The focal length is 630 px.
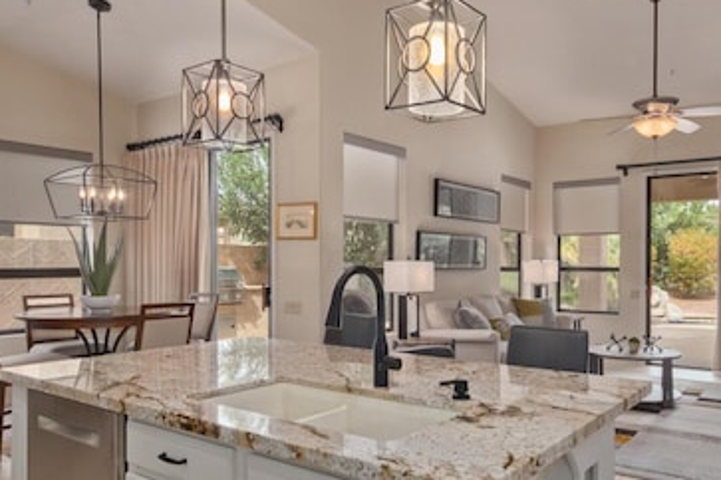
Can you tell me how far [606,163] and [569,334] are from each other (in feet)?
19.2

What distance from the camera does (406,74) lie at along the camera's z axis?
1.95 meters

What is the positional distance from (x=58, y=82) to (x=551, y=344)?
5188mm

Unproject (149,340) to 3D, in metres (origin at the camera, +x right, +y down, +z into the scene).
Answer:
(-1.51, 0.73, 4.65)

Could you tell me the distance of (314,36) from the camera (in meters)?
5.09

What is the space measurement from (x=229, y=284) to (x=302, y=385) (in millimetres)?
3875

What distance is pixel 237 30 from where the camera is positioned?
4.94m

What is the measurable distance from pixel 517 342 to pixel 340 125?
119 inches

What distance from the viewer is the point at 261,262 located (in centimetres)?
562

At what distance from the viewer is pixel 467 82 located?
200 cm

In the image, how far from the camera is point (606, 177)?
7808mm

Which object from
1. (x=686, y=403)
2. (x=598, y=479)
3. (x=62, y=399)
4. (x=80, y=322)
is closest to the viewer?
(x=598, y=479)

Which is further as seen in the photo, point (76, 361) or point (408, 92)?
point (76, 361)

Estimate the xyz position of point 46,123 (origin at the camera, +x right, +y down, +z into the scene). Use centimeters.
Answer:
(-276, -102, 588)

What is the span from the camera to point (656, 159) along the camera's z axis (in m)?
7.32

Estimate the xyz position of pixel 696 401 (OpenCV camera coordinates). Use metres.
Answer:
(3.00, 1.45, 5.33)

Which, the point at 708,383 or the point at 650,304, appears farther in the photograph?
the point at 650,304

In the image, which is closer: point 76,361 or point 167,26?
point 76,361

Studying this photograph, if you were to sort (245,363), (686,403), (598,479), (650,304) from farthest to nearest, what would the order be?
1. (650,304)
2. (686,403)
3. (245,363)
4. (598,479)

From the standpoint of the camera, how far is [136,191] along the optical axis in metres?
6.36

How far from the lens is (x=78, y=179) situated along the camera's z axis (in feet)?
19.8

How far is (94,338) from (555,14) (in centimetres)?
477

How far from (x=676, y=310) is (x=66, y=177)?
680cm
